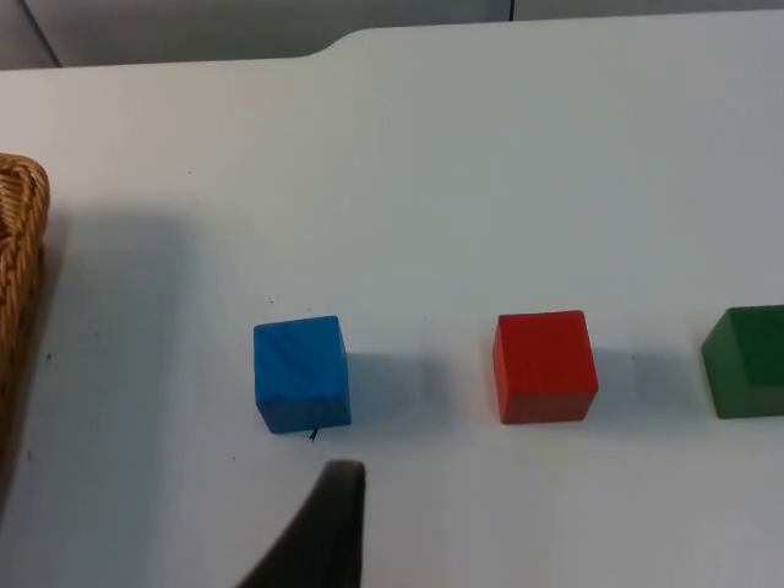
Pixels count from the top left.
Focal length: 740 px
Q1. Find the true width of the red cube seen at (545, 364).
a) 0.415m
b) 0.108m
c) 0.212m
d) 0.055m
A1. d

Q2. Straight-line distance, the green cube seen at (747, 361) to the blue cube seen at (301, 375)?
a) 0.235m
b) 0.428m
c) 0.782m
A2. a

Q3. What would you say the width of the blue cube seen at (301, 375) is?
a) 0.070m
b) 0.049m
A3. b

